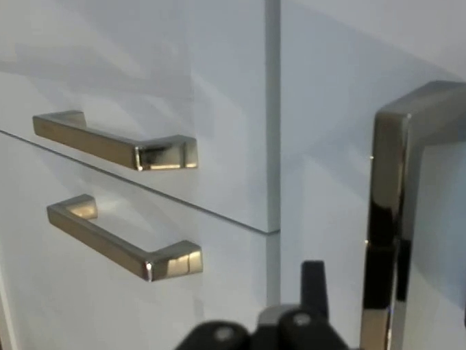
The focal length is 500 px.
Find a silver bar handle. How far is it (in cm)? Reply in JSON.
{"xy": [424, 120], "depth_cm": 13.9}
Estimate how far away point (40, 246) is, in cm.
49.2
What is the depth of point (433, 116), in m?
0.141
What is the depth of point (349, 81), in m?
0.179
